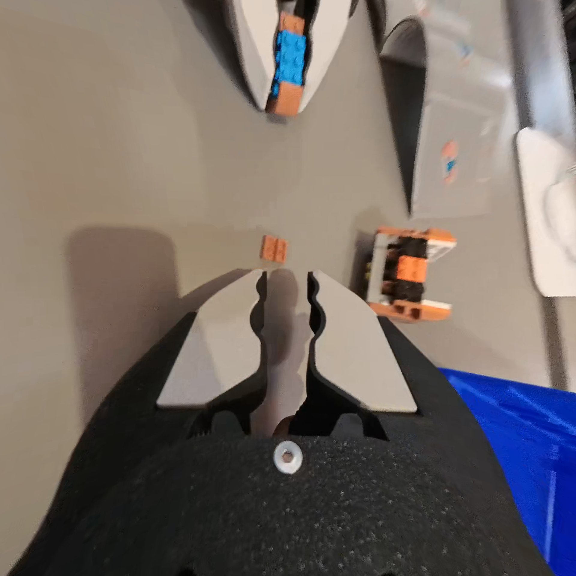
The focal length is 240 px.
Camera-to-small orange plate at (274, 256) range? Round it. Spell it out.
Six inches
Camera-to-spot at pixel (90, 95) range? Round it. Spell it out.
Five inches
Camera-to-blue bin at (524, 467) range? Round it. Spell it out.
Ten inches
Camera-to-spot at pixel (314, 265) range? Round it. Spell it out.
Seven inches
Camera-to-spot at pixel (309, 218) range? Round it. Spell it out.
Seven inches
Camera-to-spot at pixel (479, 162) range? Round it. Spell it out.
Ten inches
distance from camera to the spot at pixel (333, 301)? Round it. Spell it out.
Four inches
